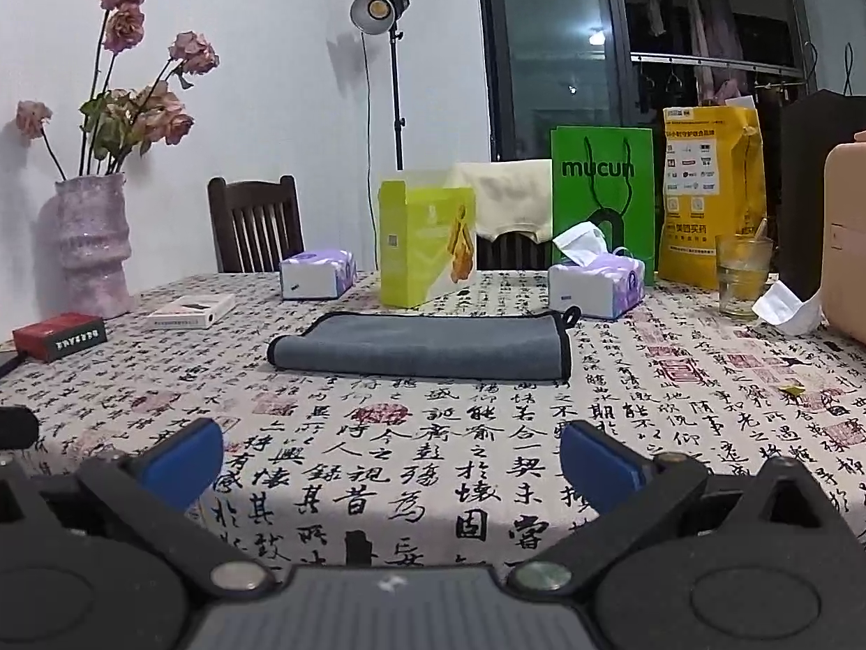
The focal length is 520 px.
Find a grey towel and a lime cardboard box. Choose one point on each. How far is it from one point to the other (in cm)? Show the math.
Grey towel: at (343, 344), depth ~ 49.7 cm
Lime cardboard box: at (428, 243), depth ~ 76.1 cm
Gap in the image plane ~ 16.0 cm
Depth gap = 76.1 - 49.7 = 26.4 cm
Distance = sqrt(gap in the image plane**2 + depth gap**2) = sqrt(16.0**2 + 26.4**2) = 30.9 cm
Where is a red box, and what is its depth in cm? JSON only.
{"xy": [72, 331], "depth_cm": 58.4}
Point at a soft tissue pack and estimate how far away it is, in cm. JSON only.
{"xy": [607, 287], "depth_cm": 61.2}
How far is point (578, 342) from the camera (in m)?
0.542
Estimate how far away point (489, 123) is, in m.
2.169
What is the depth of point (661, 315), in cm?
62.5
